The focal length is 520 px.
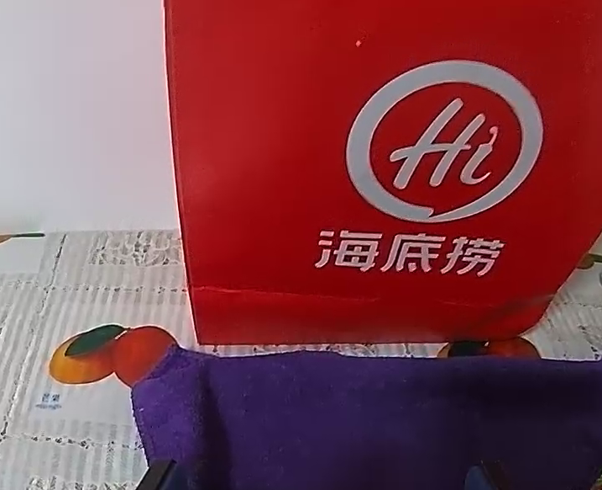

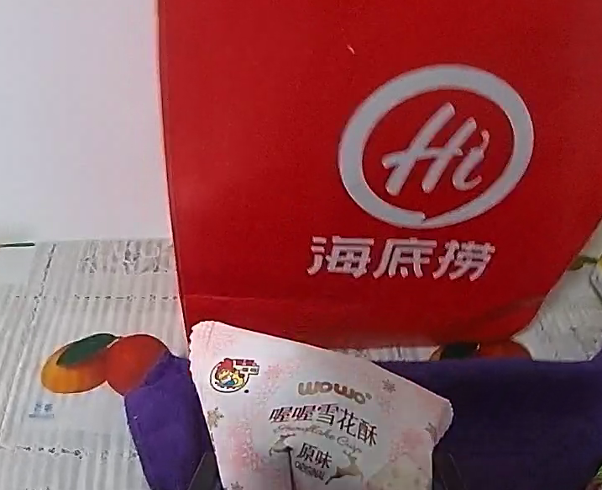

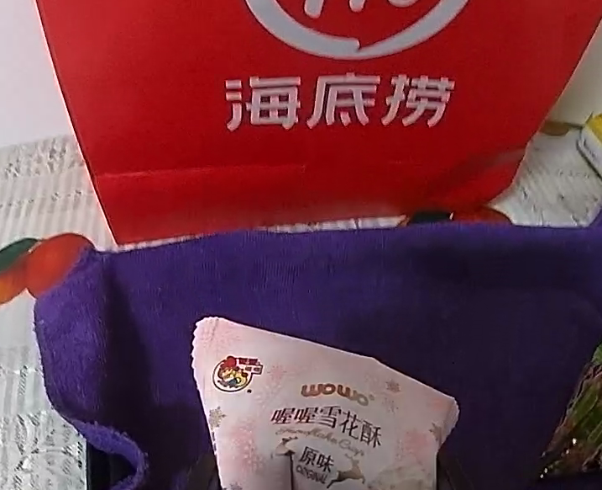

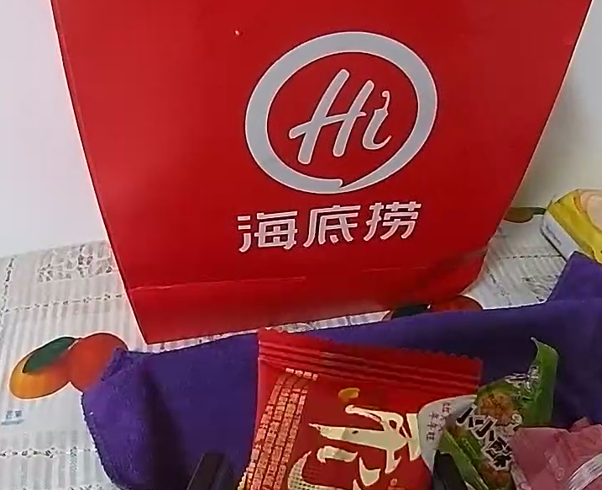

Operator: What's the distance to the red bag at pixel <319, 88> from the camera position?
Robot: 0.206 m
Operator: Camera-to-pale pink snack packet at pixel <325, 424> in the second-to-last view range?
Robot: 0.100 m
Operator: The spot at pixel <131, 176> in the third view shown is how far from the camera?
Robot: 0.231 m
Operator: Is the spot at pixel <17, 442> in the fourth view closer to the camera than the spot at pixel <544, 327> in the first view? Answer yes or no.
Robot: Yes
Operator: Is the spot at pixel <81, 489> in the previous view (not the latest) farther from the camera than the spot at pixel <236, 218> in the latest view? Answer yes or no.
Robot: No
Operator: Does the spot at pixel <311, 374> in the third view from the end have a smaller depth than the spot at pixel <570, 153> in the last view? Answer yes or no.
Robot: Yes
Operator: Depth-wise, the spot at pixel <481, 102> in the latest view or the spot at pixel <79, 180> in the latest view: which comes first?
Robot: The spot at pixel <481, 102> in the latest view
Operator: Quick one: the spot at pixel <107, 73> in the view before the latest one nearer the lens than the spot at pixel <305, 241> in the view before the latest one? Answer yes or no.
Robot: Yes
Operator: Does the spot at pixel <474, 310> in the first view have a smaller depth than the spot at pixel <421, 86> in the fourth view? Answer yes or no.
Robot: No
